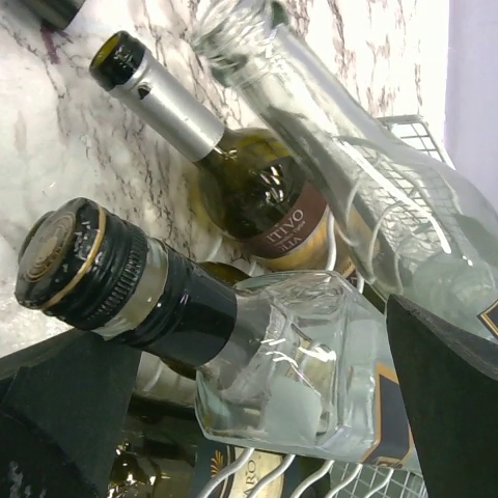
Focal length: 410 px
Can you confirm the jaws are lined up with the wine bottle at (258,197) to within 2cm?
(A) Yes (B) No
Answer: (B) No
What's the distance to the wine bottle at (258,197) from the camera position?
(A) 11.7cm (B) 24.7cm
Answer: (B) 24.7cm
